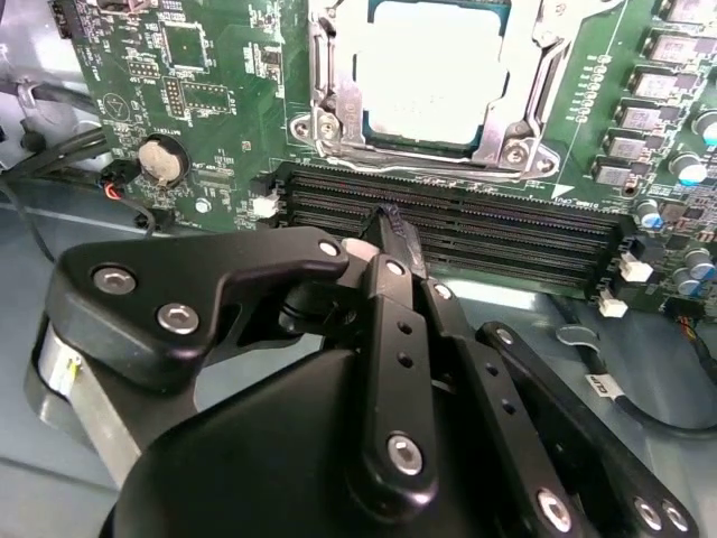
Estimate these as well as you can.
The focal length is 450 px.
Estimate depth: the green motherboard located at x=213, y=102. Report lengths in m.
Approximately 0.180 meters.
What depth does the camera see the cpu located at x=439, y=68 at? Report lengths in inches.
Roughly 5.7 inches from the viewpoint.
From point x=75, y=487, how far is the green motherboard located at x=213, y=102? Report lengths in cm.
It's about 14.5 centimeters.
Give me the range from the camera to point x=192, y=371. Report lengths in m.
The camera is 0.073 meters from point x=192, y=371.
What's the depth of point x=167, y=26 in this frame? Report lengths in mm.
Looks like 164 millimeters.
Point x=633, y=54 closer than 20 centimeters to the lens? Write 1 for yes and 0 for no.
1
